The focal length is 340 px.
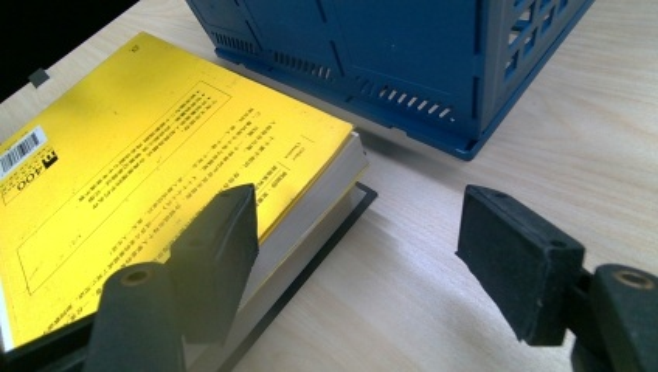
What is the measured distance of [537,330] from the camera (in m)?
0.07

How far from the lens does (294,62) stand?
231mm

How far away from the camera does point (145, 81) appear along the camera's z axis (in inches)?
8.17

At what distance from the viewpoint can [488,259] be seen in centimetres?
8.7

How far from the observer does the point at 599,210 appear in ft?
0.46

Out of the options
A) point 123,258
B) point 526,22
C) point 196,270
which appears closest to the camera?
point 196,270

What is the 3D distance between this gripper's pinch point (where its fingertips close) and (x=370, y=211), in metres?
0.06

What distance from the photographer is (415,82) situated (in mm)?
163

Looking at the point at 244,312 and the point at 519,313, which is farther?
the point at 244,312

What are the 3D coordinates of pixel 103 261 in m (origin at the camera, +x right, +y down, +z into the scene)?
(-0.091, 0.031, 0.136)

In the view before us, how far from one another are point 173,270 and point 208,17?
260 millimetres

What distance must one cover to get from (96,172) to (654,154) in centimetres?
26.0

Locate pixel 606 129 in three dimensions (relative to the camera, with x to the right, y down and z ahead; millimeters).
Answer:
(130, -26, 157)

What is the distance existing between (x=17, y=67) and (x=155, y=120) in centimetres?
55.9

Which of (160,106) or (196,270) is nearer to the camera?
(196,270)

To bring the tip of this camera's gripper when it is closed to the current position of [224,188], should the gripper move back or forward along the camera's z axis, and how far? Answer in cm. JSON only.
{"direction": "forward", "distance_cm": 2.0}

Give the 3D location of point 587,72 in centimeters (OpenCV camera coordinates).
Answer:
(13.8, -6.0, 17.8)

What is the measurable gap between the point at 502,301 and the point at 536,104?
0.14m

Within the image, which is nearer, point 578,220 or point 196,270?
point 196,270

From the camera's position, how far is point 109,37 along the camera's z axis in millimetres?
430

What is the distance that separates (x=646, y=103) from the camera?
15.9cm

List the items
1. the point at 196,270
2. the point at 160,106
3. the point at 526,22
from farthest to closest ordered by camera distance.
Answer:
the point at 160,106, the point at 526,22, the point at 196,270

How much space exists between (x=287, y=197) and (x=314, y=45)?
0.11m

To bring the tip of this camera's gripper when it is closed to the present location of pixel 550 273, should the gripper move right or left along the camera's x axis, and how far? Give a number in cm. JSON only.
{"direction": "right", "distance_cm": 3.5}

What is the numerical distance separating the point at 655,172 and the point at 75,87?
0.33m

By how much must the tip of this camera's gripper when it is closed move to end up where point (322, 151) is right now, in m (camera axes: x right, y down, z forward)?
(-0.011, -0.020, 0.017)

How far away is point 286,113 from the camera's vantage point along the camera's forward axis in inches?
5.88
